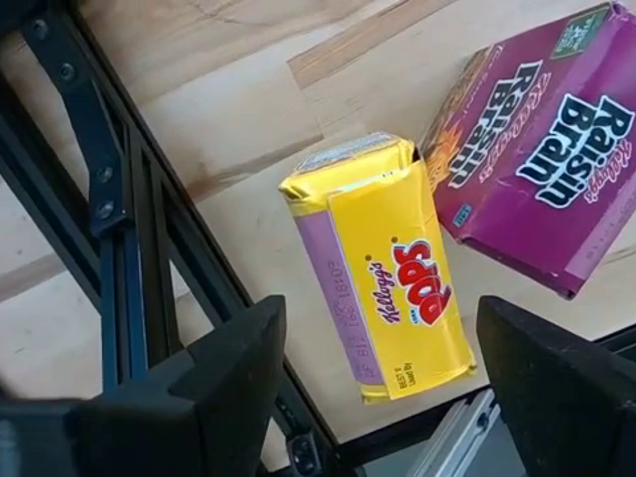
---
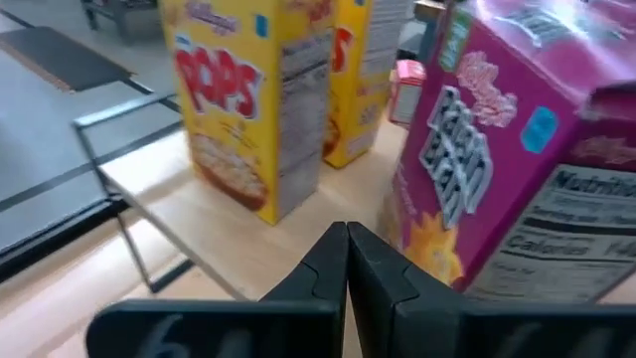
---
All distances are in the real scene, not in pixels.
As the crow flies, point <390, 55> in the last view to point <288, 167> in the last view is 3.9 inches.
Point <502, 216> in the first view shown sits 4.7 inches from the camera.
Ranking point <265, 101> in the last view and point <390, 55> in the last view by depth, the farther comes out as point <390, 55> in the last view.
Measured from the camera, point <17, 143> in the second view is 69.8 inches away.
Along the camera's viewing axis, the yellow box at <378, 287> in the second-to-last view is 5.1 inches out.
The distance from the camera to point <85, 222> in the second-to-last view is 9.8 inches.
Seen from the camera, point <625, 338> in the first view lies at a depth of 10.2 inches.
